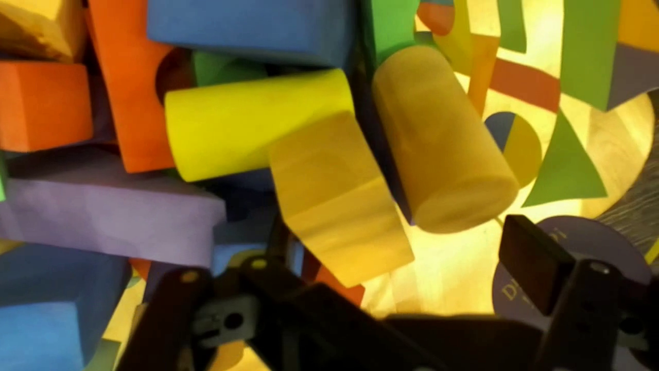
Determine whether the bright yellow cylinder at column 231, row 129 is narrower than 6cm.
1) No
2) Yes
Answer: 2) Yes
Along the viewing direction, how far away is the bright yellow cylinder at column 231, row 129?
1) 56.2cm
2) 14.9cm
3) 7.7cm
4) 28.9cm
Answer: 2) 14.9cm
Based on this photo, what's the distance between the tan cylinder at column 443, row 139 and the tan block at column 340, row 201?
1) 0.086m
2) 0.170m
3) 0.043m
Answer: 3) 0.043m
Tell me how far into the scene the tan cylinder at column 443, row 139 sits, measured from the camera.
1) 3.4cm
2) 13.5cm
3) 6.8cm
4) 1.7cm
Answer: 2) 13.5cm
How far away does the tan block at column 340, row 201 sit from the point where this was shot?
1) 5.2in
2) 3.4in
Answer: 1) 5.2in
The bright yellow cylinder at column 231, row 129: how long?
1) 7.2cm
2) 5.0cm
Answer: 1) 7.2cm
